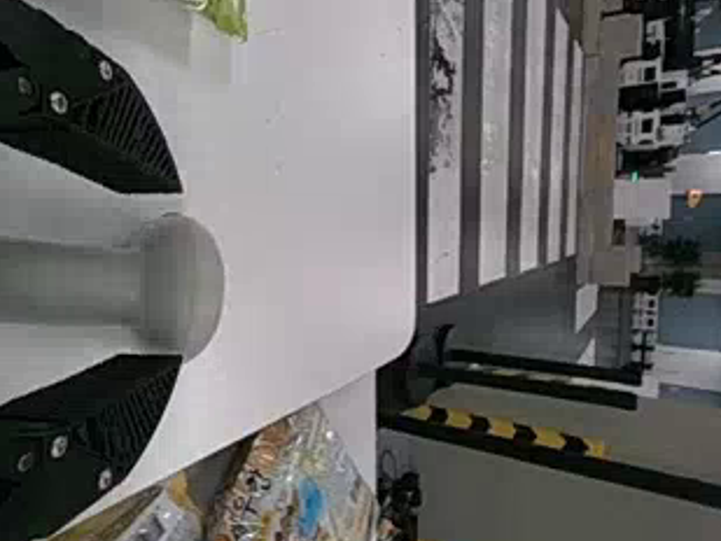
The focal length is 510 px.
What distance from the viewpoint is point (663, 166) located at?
9064 mm

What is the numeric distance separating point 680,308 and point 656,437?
1222.5cm

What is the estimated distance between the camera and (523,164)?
3745 mm

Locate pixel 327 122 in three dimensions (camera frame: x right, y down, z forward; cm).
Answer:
(-2.6, -11.6, 39.5)

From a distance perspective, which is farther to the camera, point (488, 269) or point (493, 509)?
point (488, 269)

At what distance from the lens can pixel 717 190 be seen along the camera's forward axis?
11888 millimetres

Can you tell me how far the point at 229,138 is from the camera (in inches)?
12.14

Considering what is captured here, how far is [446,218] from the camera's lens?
2.563 metres

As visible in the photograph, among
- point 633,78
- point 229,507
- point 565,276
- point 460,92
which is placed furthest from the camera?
point 633,78

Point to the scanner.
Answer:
(50,278)

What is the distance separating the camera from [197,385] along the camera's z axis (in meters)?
0.297

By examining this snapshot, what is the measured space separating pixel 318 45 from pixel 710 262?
14.276 m

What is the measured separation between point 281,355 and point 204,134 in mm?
160

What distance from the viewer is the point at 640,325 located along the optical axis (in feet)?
42.270

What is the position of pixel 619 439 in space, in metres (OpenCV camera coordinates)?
(1.045, 0.685, 2.071)

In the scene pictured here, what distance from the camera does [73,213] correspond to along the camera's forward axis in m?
0.229

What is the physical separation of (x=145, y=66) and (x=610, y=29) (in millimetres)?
6685

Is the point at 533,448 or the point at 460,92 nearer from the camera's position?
the point at 533,448
